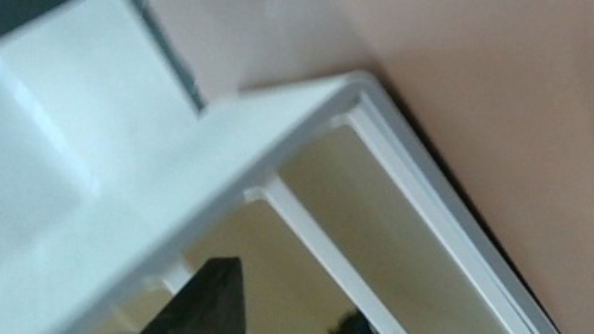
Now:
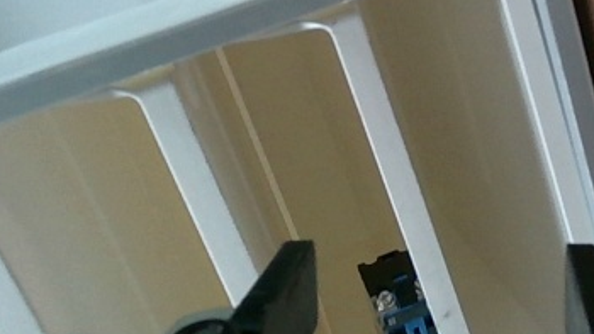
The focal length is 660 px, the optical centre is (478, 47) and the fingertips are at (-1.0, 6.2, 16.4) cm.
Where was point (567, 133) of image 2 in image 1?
[439, 209]
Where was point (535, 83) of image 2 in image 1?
[403, 179]
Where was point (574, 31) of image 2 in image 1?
[416, 142]
